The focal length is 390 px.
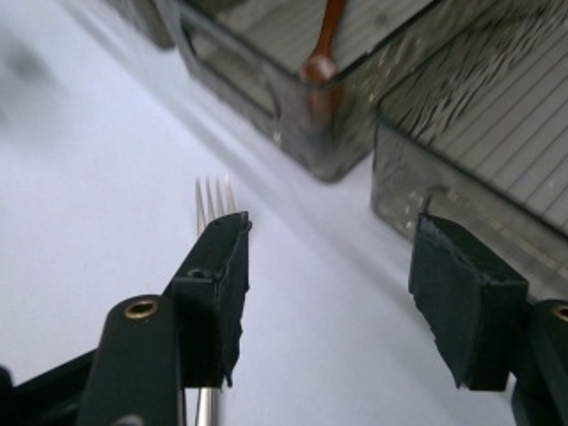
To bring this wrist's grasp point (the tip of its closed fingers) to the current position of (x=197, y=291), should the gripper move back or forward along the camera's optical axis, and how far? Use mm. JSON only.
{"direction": "back", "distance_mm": 41}

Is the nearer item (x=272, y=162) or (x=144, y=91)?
(x=272, y=162)

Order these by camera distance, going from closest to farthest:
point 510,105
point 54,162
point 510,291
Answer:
point 510,291, point 510,105, point 54,162

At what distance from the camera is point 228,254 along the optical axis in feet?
0.27

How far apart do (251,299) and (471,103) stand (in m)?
0.17

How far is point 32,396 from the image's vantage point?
0.201ft

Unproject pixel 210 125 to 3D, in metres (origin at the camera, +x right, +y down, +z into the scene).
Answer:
(-0.048, -0.058, 0.256)

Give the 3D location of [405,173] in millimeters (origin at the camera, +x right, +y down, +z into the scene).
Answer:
(50, -16, 156)

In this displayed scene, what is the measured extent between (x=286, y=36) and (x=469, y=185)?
0.679 feet

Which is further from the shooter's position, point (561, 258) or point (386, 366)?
point (386, 366)

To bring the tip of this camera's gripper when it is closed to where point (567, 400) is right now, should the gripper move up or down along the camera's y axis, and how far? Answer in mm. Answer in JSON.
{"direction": "down", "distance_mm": 19}

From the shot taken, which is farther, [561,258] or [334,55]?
[334,55]

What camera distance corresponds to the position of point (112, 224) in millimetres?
232

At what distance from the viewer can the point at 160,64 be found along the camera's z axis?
294 millimetres

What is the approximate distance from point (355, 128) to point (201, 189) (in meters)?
0.10

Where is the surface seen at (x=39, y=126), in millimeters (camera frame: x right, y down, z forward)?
(-178, -63, 284)

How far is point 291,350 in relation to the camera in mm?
182

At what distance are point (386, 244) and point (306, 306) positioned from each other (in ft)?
0.17

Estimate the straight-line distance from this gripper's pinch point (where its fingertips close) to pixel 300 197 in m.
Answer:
0.11

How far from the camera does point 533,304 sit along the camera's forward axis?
0.07 meters

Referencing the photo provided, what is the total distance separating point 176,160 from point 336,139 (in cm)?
11.0

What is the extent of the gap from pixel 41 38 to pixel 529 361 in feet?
1.34

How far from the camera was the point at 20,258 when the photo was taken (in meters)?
0.23

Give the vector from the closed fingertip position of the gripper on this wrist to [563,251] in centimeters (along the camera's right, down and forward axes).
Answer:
(7.4, 0.5, 0.3)

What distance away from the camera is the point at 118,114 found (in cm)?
27.6

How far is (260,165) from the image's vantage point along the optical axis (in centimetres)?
23.4

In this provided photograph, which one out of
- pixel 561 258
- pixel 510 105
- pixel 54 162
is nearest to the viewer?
pixel 561 258
